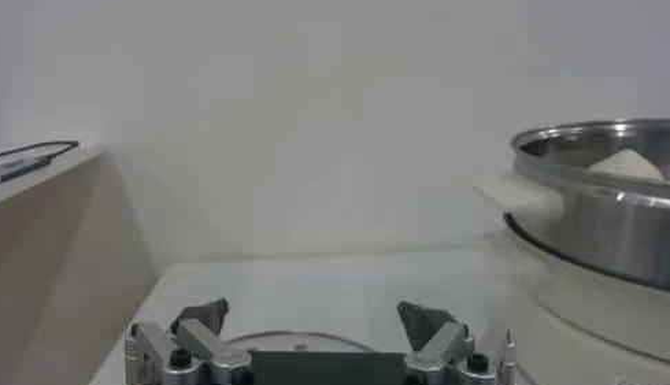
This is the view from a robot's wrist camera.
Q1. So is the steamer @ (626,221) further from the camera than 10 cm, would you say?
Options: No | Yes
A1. Yes

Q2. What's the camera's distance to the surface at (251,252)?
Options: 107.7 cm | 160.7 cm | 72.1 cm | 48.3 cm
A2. 72.1 cm

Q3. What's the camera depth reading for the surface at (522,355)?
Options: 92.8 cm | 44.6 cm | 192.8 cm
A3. 44.6 cm

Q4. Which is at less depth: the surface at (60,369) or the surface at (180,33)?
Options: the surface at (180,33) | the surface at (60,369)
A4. the surface at (180,33)

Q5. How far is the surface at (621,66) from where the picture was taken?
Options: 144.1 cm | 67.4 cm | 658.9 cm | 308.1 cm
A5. 67.4 cm

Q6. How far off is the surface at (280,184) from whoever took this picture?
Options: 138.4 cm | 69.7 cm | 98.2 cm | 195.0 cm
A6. 69.7 cm

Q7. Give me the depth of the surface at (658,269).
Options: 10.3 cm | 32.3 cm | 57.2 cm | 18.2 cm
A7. 32.3 cm

